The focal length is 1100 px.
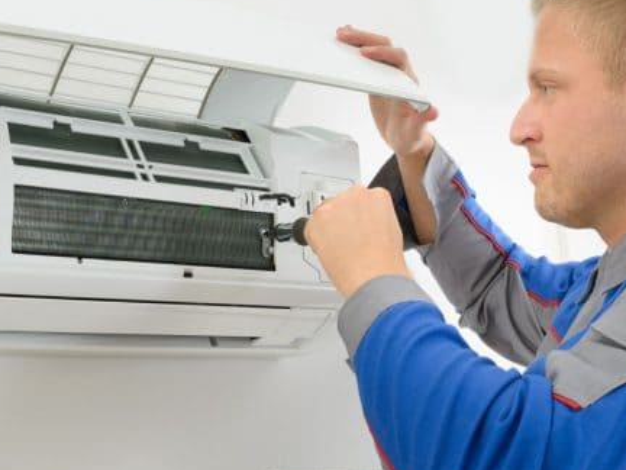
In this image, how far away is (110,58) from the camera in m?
1.47

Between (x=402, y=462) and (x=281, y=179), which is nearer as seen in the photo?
(x=402, y=462)

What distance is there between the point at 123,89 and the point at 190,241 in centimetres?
25

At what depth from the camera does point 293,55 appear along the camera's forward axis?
139 cm

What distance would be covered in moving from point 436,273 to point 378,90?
0.51 m

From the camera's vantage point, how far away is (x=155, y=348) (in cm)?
161

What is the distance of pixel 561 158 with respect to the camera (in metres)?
1.52

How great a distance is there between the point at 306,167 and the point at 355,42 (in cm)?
20

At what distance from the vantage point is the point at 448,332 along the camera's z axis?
1.22 metres

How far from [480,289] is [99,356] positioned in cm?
64

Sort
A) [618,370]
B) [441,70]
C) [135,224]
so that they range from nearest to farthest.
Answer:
[618,370] < [135,224] < [441,70]

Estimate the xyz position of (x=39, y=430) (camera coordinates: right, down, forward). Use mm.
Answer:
(-397, 284, 1567)

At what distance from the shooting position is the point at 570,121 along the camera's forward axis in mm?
1523

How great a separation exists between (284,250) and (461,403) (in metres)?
0.50

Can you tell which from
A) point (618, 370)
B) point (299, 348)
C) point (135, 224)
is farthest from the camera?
point (299, 348)

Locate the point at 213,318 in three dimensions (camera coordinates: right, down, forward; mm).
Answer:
(-144, 120, 1581)

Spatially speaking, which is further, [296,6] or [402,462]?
[296,6]

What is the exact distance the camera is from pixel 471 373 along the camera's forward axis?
3.84 feet

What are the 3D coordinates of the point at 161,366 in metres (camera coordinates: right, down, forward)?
(-0.24, 0.21, 1.72)

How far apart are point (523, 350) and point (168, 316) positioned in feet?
2.07

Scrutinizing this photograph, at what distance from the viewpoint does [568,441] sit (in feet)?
3.76

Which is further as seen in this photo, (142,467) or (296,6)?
(296,6)

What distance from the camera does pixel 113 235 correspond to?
1424mm
